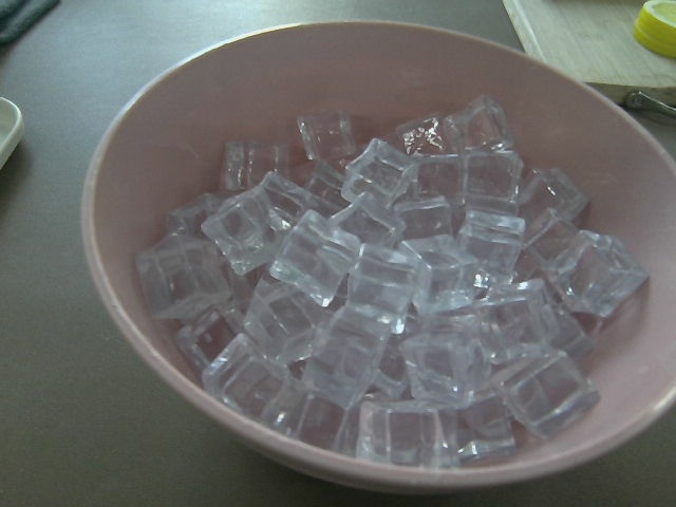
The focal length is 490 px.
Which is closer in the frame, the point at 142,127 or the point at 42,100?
the point at 142,127

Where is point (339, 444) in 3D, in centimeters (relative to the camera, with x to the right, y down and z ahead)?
(0.0, 6.3, 16.4)

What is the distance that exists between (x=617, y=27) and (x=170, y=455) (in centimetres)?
47.5

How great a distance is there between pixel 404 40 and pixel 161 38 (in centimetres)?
24.1

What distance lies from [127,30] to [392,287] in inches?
13.56

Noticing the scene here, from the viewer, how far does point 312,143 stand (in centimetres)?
24.6

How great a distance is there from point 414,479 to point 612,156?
174 mm

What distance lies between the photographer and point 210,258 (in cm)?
18.9

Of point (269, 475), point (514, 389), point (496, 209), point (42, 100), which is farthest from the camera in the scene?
point (42, 100)

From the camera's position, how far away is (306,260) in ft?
0.613

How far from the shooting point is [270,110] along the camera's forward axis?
241 mm

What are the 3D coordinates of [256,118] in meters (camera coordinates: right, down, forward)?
(-0.040, -0.067, 0.238)

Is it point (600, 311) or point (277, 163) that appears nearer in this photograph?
point (600, 311)

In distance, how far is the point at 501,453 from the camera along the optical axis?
0.171m

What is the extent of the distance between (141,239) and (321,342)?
3.13 inches

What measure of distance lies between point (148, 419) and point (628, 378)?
18.4 cm

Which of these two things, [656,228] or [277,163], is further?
[277,163]

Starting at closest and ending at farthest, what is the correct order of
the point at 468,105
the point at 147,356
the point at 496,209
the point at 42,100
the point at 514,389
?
the point at 147,356
the point at 514,389
the point at 496,209
the point at 468,105
the point at 42,100

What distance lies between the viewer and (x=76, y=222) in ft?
0.877

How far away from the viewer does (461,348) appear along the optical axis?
176mm

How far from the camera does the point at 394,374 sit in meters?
0.177

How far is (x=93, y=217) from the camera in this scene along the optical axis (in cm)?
14.7

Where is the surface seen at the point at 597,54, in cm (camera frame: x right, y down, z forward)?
(20.7, -16.2, 39.2)
